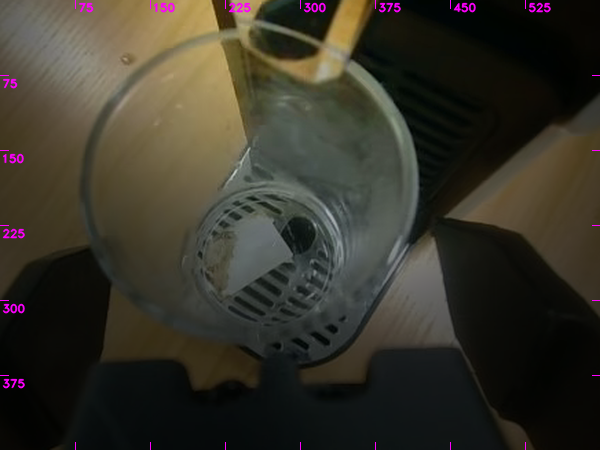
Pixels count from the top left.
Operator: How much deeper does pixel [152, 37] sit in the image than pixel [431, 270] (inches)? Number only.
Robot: 1.5
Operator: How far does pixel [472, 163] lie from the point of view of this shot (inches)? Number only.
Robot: 4.3
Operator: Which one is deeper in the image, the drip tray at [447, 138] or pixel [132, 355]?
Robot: pixel [132, 355]
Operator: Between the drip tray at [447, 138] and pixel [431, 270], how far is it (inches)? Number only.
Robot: 4.1
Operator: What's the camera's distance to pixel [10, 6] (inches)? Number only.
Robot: 9.4
